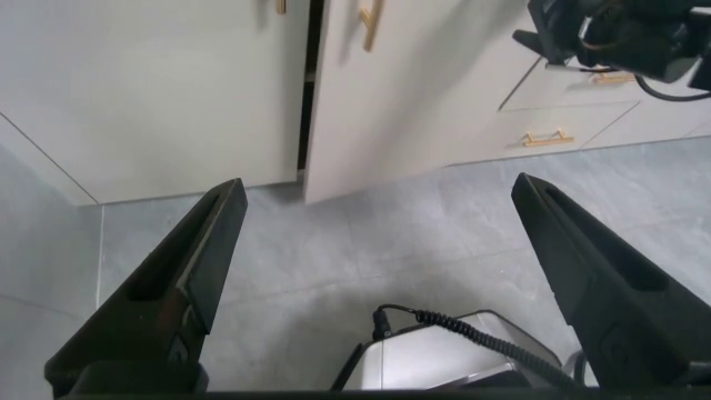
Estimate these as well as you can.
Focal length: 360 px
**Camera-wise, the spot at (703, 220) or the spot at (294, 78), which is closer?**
Comparing the spot at (703, 220) and the spot at (294, 78), the smaller distance from the camera belongs to the spot at (294, 78).

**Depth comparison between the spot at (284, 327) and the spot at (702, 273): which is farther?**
Comparing the spot at (702, 273) and the spot at (284, 327), the more distant object is the spot at (702, 273).

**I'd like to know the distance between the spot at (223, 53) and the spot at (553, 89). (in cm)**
The spot at (223, 53) and the spot at (553, 89) sit about 62.3 centimeters from each other.

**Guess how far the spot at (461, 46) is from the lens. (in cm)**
The distance from the camera to the spot at (461, 46) is 54.3 centimeters.

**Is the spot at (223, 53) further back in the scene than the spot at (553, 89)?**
no

